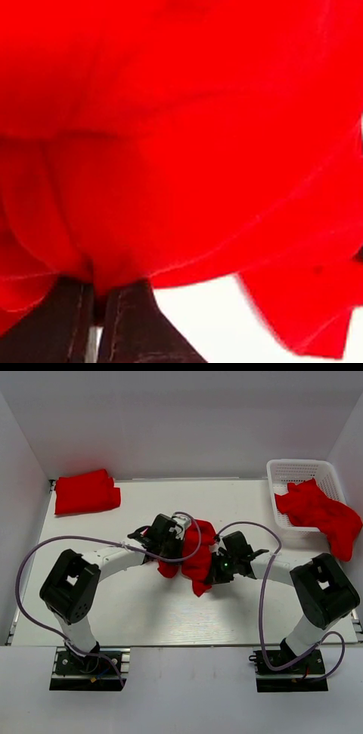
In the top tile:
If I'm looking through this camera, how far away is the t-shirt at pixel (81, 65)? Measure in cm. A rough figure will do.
Approx. 12 cm.
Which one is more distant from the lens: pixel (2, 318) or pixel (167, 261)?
Pixel (2, 318).
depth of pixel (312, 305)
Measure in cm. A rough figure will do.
Approx. 21 cm.
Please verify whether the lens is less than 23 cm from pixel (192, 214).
Yes.
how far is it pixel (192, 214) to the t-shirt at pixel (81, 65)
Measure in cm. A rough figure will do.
Approx. 4 cm.
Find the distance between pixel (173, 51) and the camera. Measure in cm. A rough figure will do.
Approx. 13 cm.
